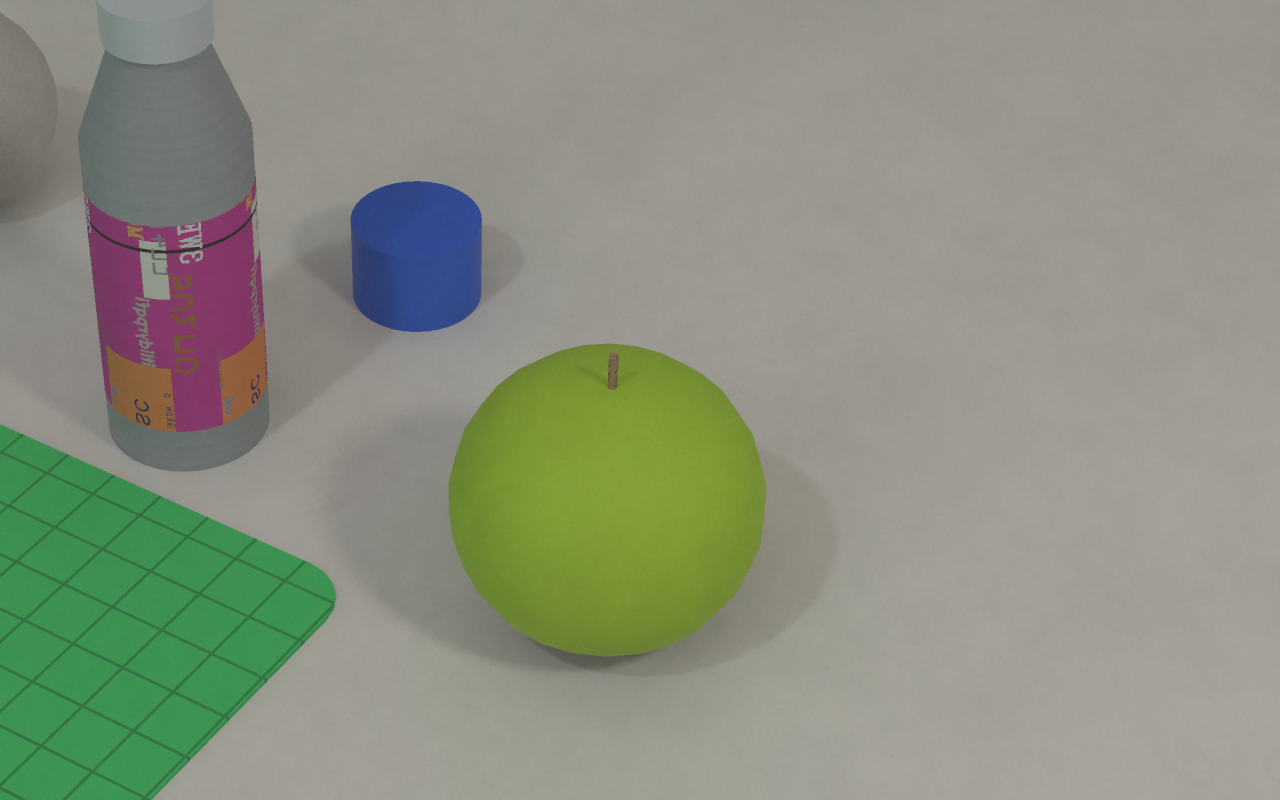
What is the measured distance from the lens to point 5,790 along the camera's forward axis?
68.4 cm

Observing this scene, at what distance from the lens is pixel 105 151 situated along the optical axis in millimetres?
718

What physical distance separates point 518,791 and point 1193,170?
36.0cm

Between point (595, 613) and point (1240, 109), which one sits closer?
point (595, 613)

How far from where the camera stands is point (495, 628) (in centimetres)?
73.7

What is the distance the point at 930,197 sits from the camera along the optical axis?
35.46 inches

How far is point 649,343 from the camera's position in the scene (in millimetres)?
835

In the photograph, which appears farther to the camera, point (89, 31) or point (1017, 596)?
point (89, 31)

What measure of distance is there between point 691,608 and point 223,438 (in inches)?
6.30

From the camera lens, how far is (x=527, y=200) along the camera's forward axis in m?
0.890

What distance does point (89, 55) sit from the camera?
0.946 metres

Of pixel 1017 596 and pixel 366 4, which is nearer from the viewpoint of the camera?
pixel 1017 596

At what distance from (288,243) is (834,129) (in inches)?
7.60

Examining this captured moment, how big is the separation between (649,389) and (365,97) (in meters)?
0.273

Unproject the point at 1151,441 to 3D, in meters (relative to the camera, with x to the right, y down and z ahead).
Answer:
(0.152, 0.012, 0.809)

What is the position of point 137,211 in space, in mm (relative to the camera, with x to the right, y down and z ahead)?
(-133, -50, 723)

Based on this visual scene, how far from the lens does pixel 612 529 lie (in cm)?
68.0
